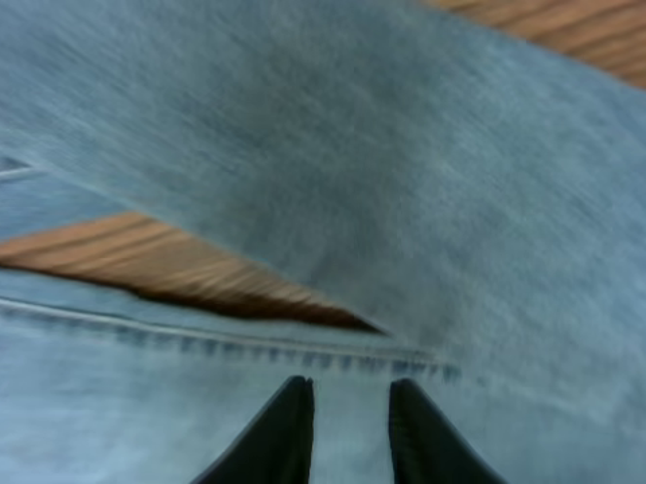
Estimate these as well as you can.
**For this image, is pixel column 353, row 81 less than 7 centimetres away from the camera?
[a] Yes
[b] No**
b

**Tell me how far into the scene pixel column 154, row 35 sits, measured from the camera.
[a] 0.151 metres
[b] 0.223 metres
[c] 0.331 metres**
a

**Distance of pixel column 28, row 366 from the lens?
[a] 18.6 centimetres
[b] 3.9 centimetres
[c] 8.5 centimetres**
a

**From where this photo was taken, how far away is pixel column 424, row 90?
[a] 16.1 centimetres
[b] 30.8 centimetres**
a

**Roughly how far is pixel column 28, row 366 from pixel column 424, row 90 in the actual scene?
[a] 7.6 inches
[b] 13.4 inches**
a

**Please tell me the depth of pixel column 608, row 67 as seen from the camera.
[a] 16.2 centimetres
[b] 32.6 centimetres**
a

